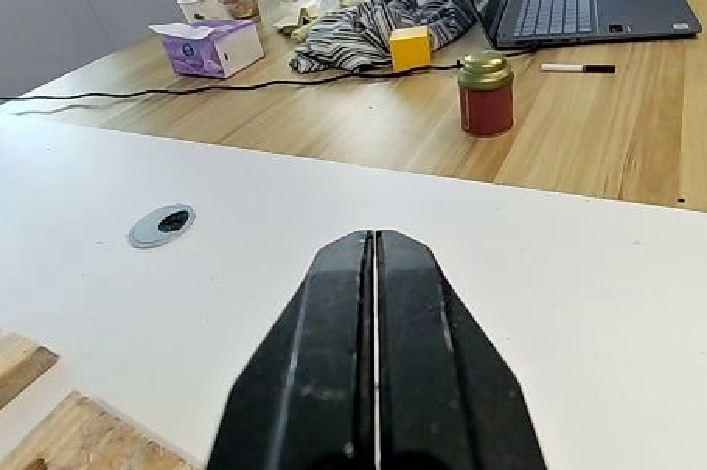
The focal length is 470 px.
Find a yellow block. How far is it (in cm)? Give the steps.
Position in the image: (410, 42)
Edges: (390, 51), (430, 46)
Size in the image = sqrt((430 - 390)^2 + (51 - 46)^2) = 40 px
True size: about 5.3 cm
Distance = focal length * true size / size in the image = 470 * 5.3 / 40 = 62.3 cm
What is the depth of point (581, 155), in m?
0.423
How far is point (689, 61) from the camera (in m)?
0.515
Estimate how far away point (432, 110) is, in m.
0.540
